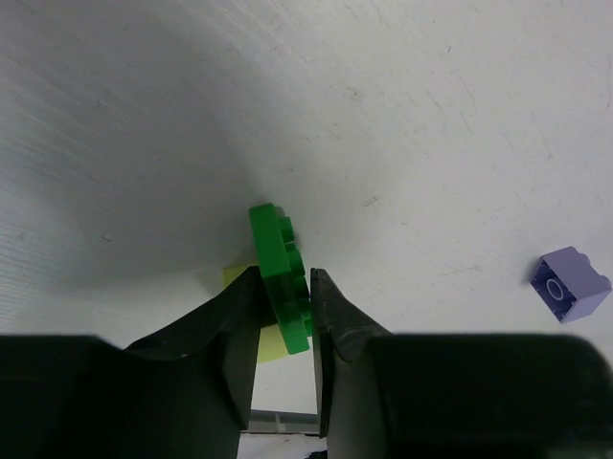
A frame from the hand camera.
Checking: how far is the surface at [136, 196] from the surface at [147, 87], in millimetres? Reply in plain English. A straight line from the surface at [136, 196] to the surface at [147, 87] would be 39 millimetres long.
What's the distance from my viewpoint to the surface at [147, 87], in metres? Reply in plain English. Relative to the camera, the surface at [147, 87] sits at a depth of 0.097 metres.
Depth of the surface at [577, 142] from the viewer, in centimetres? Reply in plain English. The surface at [577, 142] has a depth from the camera of 15.3 centimetres.
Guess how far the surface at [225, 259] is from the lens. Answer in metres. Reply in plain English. Seen from the camera, the surface at [225, 259] lies at a depth of 0.157 metres.
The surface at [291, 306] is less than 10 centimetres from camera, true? no
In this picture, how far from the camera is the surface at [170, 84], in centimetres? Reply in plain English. The depth of the surface at [170, 84] is 9.8 centimetres.
